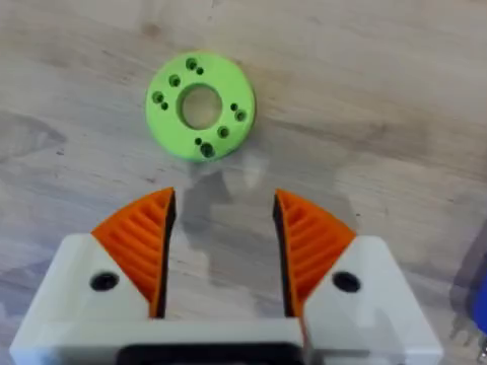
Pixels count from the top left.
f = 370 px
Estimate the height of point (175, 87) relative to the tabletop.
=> approximately 2.0 centimeters
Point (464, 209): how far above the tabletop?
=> approximately 0.0 centimeters
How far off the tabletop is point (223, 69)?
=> approximately 2.2 centimeters
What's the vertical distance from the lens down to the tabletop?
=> approximately 32.5 centimeters
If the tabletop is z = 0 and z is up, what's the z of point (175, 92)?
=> approximately 2.0 centimeters
